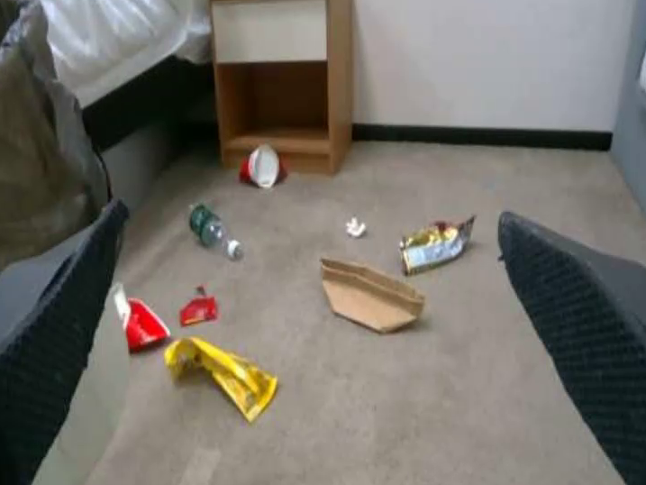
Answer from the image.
From the lens, the cardboard located at (370, 296) is about 827 mm away.
The distance between the camera and the point at (632, 126) comes out to 1224 mm.
The point at (524, 77) is at a depth of 1415 mm.
From the viewpoint of this photo, the floor located at (424, 415) is 645 mm away.
